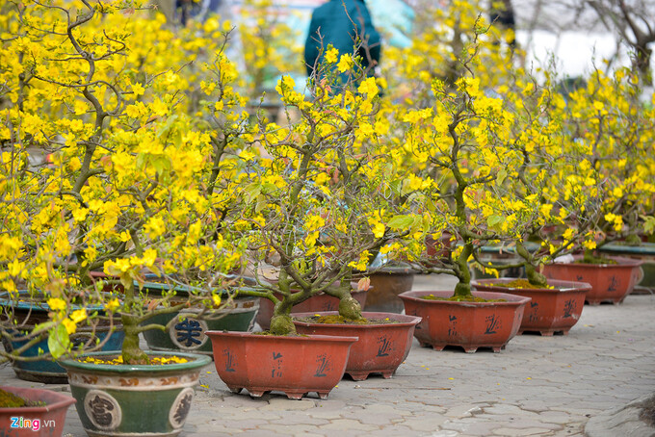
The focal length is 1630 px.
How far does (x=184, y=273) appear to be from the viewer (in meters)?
7.45

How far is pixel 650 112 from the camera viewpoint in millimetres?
21385

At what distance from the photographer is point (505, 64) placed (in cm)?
2360

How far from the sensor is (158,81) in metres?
11.7

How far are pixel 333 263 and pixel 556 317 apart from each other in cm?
686

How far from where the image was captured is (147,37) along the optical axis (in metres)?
26.4

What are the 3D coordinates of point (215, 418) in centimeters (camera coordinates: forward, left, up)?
(962, 66, -118)

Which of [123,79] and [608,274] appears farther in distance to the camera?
[608,274]

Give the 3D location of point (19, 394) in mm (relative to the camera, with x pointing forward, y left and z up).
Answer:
(7339, 1387, -792)

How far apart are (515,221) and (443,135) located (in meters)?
1.30

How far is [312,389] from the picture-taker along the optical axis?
10.5 m

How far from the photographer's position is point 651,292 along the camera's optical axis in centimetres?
2560

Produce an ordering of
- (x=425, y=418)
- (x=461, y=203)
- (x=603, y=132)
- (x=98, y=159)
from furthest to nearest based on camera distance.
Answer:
(x=603, y=132) > (x=461, y=203) > (x=98, y=159) > (x=425, y=418)

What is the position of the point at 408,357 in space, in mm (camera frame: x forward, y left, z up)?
(14279, -714, -1220)

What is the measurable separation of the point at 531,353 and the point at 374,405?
4.81m

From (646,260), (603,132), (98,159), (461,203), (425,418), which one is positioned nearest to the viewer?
(425,418)

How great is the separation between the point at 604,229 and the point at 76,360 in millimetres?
15288

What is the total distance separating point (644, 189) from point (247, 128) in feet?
29.4

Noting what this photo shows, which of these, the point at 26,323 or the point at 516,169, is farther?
the point at 516,169

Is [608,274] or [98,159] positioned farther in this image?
[608,274]

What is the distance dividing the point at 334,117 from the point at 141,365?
3140mm

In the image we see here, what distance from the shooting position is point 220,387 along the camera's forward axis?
11.3 metres

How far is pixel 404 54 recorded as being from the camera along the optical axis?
30820mm
